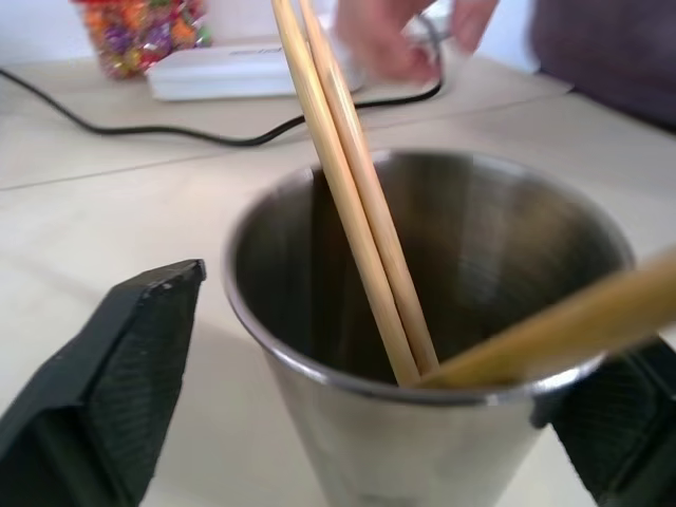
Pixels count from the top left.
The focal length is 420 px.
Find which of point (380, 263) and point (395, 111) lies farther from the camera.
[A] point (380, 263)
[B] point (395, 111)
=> B
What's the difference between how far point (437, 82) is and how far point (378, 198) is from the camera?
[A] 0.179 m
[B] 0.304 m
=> B
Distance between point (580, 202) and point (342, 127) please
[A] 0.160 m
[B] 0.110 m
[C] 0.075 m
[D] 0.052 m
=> D
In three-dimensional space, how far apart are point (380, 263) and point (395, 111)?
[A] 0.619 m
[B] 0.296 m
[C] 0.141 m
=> B
